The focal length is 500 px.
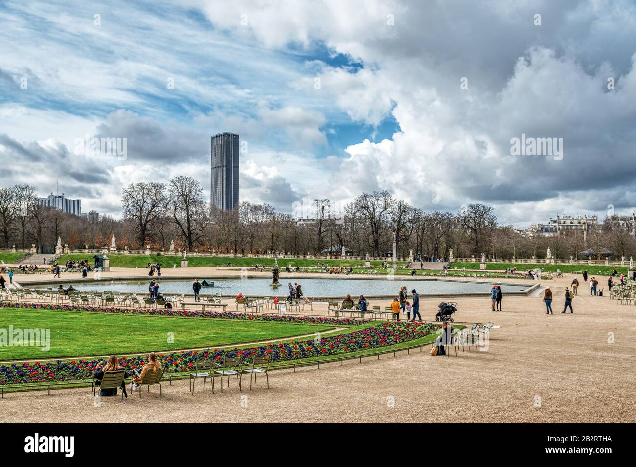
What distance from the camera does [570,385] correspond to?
36.7 feet

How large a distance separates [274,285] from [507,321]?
2517cm

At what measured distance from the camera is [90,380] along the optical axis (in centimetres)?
1162

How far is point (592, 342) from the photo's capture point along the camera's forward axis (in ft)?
55.7

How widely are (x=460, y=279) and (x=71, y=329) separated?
4501cm

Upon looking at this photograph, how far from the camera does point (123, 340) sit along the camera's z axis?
1714cm

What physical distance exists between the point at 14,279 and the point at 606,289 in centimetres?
5258

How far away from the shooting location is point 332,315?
25.1m

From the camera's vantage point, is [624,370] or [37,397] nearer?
[37,397]

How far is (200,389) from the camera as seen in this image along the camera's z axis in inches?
444

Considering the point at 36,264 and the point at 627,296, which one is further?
the point at 36,264

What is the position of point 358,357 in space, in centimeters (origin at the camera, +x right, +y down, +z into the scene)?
(118, 357, 1455)

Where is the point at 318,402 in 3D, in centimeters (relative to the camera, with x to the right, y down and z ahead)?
(0, 331, 985)

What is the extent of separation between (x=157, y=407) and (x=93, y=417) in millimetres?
1195

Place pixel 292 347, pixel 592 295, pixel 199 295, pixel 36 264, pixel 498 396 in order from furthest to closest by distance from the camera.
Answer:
pixel 36 264
pixel 592 295
pixel 199 295
pixel 292 347
pixel 498 396

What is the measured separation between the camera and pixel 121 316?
78.7ft

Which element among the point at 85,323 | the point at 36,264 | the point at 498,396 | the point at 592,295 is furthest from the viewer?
the point at 36,264

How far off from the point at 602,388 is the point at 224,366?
8365 mm

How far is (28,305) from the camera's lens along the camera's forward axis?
85.9 ft

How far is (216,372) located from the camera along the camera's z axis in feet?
39.1

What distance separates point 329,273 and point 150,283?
38.1 metres

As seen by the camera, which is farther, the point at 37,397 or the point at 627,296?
the point at 627,296

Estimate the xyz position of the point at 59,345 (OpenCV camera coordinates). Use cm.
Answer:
(-813, 355, 1588)
